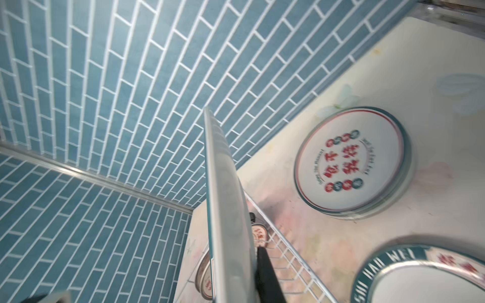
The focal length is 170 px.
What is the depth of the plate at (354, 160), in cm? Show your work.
True size ≈ 19.7 cm
Opposite edges: (319, 124), (388, 203)
Apparent size = √((388 - 319)² + (203 - 124)²) = 105 px
Depth = focal length · true size / apparent size = 170 · 19.7 / 105 = 31.9 cm
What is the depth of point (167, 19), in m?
0.422
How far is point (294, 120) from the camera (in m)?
0.570
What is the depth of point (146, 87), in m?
0.540
